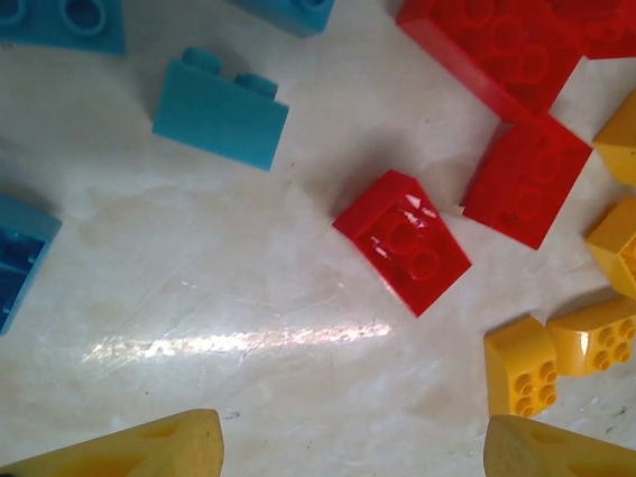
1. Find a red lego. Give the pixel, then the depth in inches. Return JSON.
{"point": [402, 240], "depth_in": 6.5}
